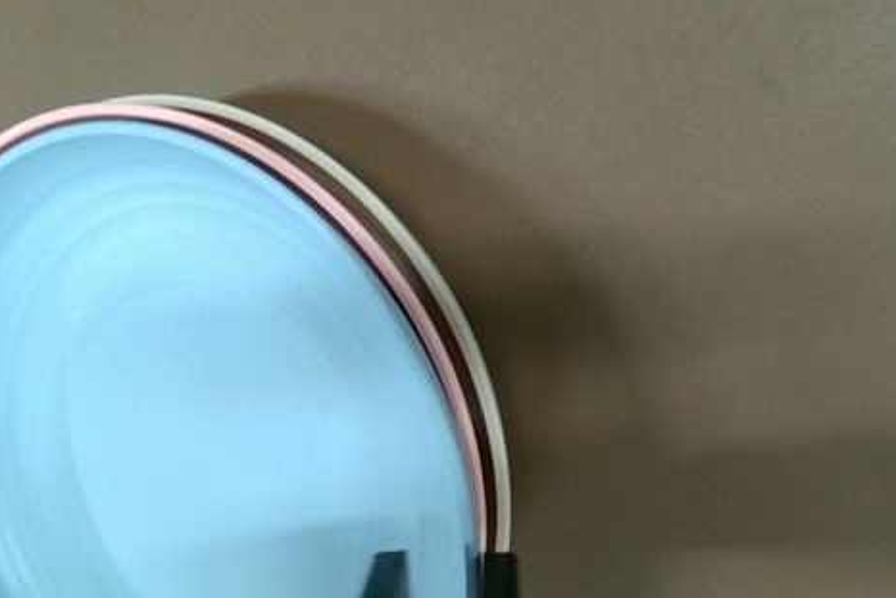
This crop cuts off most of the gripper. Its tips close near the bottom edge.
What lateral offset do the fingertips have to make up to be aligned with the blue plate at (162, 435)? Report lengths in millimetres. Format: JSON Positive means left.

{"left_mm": 85}

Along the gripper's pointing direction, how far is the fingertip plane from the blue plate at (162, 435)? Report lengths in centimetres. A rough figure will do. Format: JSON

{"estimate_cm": 6}

